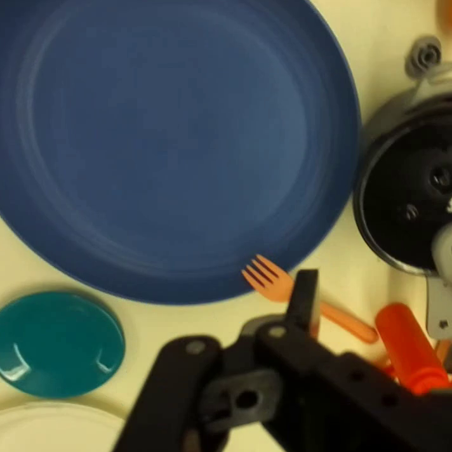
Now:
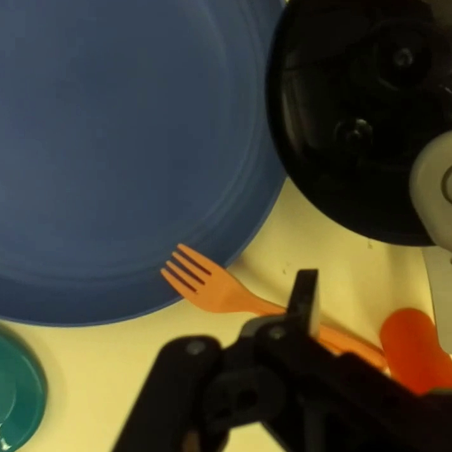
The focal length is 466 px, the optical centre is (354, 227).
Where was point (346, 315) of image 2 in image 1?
[354, 305]
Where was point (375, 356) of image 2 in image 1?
[369, 335]
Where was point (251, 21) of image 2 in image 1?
[325, 106]
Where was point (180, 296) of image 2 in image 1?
[253, 289]
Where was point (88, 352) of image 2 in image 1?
[162, 318]
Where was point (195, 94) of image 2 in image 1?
[275, 147]
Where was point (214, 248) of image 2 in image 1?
[277, 255]
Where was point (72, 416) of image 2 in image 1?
[141, 364]
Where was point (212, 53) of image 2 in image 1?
[293, 121]
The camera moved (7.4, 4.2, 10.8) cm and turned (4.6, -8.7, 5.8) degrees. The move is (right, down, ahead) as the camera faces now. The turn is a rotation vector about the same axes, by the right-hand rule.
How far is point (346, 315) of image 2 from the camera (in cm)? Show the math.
Match in image 1: (354, 305)
Lens distortion: small
With the camera's turn undone = (354, 305) rotated by (-4.6, 8.7, -5.8) degrees = (436, 341)
Shift in x = 436 - 346 = 90 px
Pixels from centre = 436 - 354 = 82 px
Depth = (focal length * move right - pixels from centre * move ahead) / shift = (466 * 7.4 - 82 * 10.8) / 90 = (3448.4 - 885.6) / 90 = 2562.8 / 90 = 28.5 cm
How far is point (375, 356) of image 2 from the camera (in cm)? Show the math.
Match in image 1: (369, 335)
Lens distortion: small
With the camera's turn undone = (369, 335) rotated by (-4.6, 8.7, -5.8) degrees = (455, 372)
Shift in x = 455 - 375 = 80 px
Pixels from centre = 455 - 354 = 101 px
Depth = (focal length * move right - pixels from centre * move ahead) / shift = (466 * 7.4 - 101 * 10.8) / 80 = (3448.4 - 1090.8) / 80 = 2357.6 / 80 = 29.5 cm
